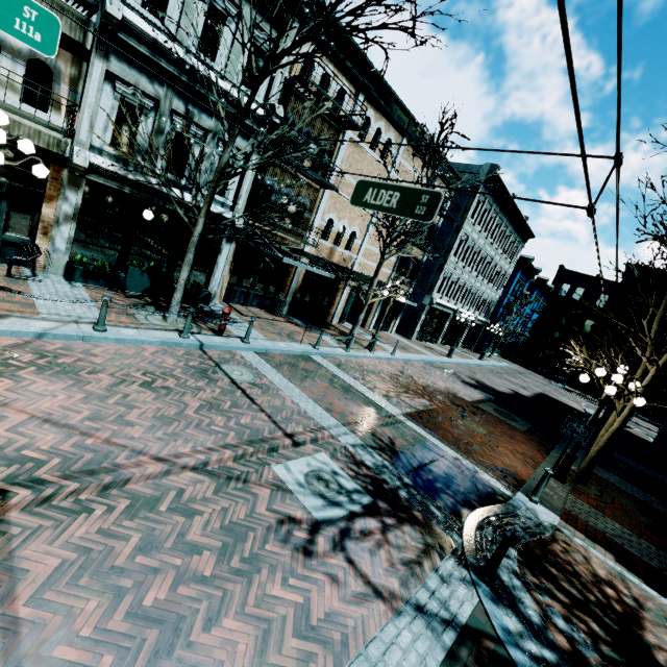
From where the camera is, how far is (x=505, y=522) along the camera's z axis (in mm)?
6602

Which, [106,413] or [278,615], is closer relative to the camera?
[278,615]

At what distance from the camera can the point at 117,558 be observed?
3.40 m

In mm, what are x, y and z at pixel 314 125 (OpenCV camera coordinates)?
(-825, -8894, 14266)

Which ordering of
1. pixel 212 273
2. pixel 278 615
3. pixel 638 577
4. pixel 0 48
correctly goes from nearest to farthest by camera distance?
1. pixel 278 615
2. pixel 638 577
3. pixel 0 48
4. pixel 212 273

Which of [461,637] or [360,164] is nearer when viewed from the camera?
[461,637]

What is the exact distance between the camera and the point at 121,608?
9.89ft

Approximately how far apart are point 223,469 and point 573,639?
5.46 m

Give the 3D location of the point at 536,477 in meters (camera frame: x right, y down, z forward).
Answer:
(5.57, 3.97, 9.16)

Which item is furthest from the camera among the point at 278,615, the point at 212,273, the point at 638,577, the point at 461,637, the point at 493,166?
the point at 493,166

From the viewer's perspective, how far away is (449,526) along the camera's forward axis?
5.92 m

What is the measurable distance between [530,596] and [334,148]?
54.2 feet

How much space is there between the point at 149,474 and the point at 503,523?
254 inches

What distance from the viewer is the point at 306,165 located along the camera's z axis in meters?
14.8

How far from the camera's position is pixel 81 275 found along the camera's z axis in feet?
33.1

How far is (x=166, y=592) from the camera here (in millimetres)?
3271

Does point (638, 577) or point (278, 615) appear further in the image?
point (638, 577)

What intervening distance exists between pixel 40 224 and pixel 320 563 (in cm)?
1140

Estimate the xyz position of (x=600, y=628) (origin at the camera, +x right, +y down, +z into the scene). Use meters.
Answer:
(3.93, 4.35, 4.91)

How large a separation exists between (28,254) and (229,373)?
7.12 metres

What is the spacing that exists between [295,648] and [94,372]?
5.68 meters

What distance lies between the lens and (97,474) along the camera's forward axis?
4.24 metres

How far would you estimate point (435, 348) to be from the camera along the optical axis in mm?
27047
